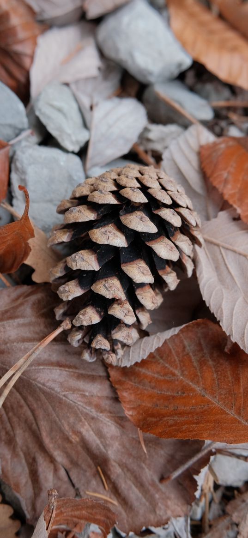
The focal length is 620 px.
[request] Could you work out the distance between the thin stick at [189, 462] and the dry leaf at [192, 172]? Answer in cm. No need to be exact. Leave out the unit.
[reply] 10
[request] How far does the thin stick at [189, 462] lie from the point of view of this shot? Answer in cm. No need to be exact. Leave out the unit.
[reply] 19
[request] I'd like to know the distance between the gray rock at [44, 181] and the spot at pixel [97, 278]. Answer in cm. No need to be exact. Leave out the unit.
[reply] 5
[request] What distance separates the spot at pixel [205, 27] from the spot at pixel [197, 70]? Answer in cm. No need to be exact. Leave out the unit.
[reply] 2
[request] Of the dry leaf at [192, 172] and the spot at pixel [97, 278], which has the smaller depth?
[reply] spot at pixel [97, 278]
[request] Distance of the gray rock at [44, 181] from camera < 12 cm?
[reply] no
